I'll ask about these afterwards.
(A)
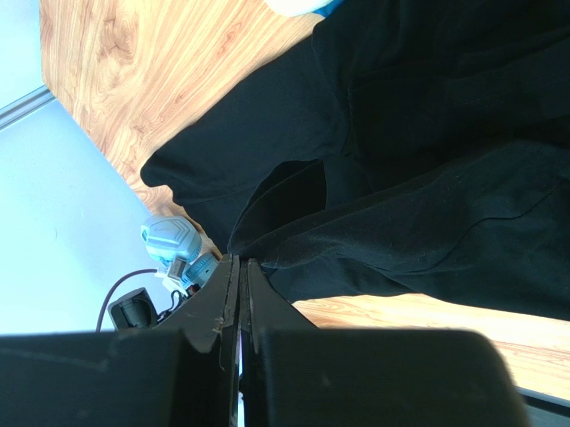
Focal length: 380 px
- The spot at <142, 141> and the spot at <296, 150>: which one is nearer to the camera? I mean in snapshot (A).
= spot at <296, 150>
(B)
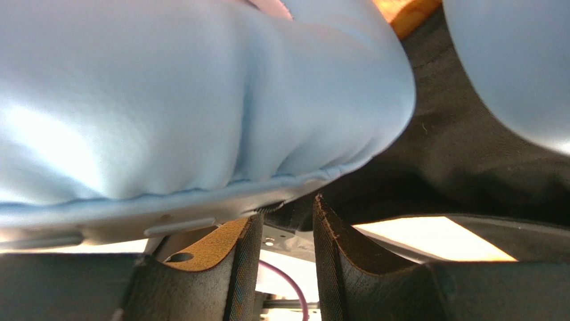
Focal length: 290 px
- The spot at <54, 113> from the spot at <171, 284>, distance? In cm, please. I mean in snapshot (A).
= 53.8
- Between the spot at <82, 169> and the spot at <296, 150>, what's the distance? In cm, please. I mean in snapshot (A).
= 72.8
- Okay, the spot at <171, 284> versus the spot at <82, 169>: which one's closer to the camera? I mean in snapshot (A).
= spot at <171, 284>
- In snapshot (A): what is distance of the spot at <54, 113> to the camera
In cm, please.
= 87.1
